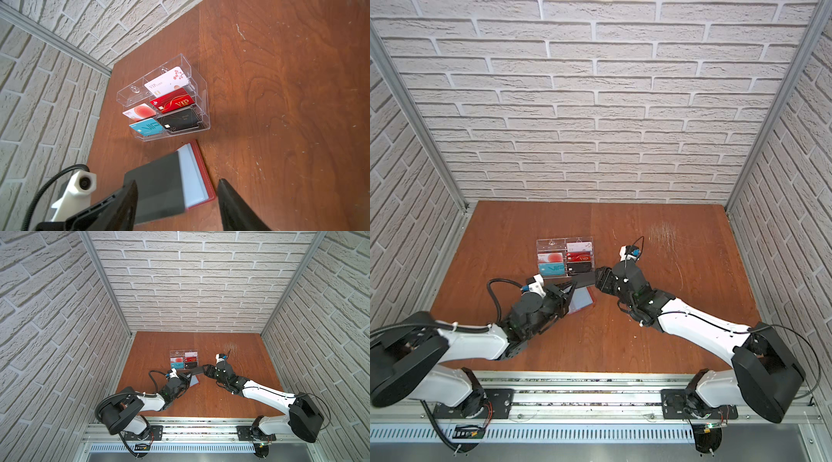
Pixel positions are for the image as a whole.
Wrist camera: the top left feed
### depth from camera for the red card holder located at column 204, row 171
Give it in cm.
22.8 centimeters

### Now find how far the red card holder located at column 204, row 171 is from the spot at column 232, row 138. Give it in cm.
7.3 centimeters

### Which lies at the greater depth: the spot at column 114, row 18 or the spot at column 232, row 138?
the spot at column 114, row 18

### What is the distance between the camera and the spot at column 83, row 54 (cm)?
64.8 centimeters

### How far off is the spot at column 31, row 70 from whoever took this picture (cm)?
51.1 centimeters

### For the spot at column 242, row 126 and the spot at column 151, row 90, which is farther from the camera?
the spot at column 151, row 90

### Distance of the spot at column 196, row 120 from the lens (cm)?
24.9 centimeters

### So how far is the spot at column 31, row 70 from the spot at column 151, row 90 (cm)?
58.5 centimeters

